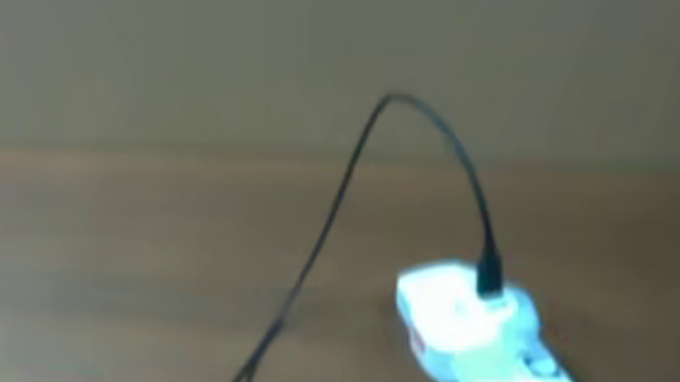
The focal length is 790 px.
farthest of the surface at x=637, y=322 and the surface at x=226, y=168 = the surface at x=226, y=168
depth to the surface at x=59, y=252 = 61.3 cm
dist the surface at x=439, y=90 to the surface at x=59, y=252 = 34.1 cm
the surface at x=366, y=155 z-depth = 72.3 cm
